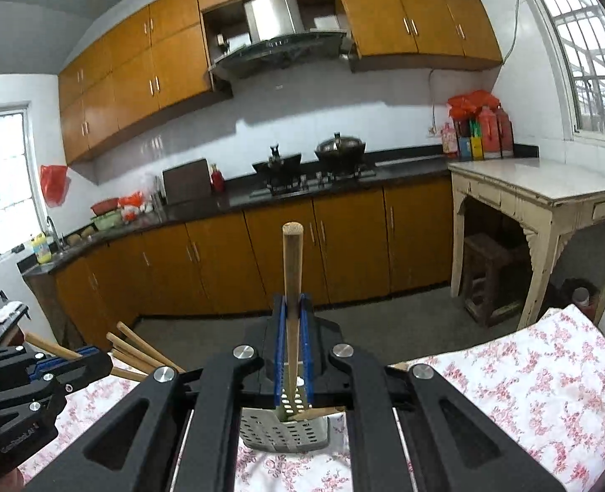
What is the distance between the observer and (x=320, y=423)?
0.865 feet

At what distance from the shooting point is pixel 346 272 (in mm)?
1503

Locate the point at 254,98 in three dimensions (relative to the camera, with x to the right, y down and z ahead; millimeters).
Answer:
(-347, -1085, 1658)

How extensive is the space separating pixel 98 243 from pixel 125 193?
0.743m

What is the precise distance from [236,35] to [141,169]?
55.28 inches

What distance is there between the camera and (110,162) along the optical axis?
74.70 inches

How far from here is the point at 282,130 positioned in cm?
173.7

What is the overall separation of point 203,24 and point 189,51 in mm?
223

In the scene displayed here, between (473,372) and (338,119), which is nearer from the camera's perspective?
(473,372)

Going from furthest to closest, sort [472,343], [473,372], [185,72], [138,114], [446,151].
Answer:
[446,151]
[138,114]
[185,72]
[472,343]
[473,372]

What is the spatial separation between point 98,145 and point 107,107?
337mm

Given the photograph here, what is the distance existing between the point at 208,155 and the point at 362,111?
1.218 meters

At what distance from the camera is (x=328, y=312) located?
5.224 ft

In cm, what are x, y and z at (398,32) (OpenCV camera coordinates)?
(60.5, -129.2, 108.9)

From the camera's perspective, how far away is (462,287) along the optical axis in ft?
4.538

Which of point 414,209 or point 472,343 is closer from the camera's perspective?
point 472,343

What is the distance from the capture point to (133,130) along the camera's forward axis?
1.568 m

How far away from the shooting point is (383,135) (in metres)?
1.699

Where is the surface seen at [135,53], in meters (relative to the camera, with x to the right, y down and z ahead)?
(-1.208, -1.396, 1.184)

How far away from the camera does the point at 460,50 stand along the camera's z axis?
1077 mm

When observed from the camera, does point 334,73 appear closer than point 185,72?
No

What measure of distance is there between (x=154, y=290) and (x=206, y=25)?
1936mm

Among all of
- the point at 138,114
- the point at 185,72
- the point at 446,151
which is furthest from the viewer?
the point at 446,151
